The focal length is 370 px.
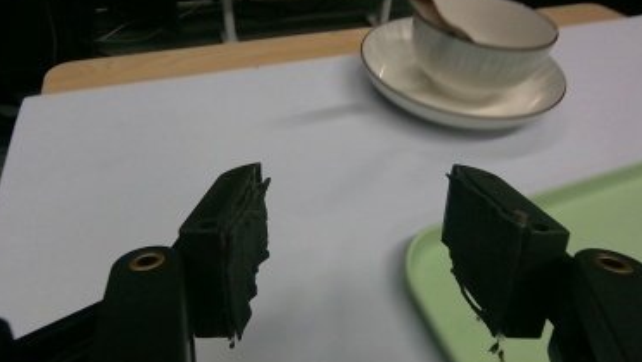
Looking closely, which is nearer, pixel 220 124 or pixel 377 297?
pixel 377 297

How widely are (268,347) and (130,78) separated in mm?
317

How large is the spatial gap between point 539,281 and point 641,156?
0.321 metres

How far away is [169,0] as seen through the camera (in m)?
1.376

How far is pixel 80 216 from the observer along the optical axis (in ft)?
0.754

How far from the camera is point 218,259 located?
73mm

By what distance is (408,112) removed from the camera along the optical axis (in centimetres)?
32.8

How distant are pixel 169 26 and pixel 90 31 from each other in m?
0.420

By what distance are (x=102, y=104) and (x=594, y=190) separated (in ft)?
1.273

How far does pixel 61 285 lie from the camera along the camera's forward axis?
198mm

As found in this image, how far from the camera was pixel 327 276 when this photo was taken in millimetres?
211

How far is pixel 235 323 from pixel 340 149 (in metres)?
0.219

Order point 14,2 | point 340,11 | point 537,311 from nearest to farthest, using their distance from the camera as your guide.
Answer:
point 537,311, point 14,2, point 340,11

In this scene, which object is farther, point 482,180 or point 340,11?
point 340,11

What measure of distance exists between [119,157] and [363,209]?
17.8 centimetres

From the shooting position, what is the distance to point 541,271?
74mm

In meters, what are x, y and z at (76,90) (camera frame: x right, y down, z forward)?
(-0.213, -0.079, 0.323)

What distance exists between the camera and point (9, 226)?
221 millimetres

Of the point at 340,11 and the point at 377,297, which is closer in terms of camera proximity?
the point at 377,297

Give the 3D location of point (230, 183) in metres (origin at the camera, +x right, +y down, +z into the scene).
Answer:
(-0.022, 0.001, 0.091)

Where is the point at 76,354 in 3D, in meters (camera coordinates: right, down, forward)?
(-0.042, 0.030, 0.063)

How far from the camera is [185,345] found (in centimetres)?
5.2

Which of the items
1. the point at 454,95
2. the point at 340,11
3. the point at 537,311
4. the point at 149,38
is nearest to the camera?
the point at 537,311
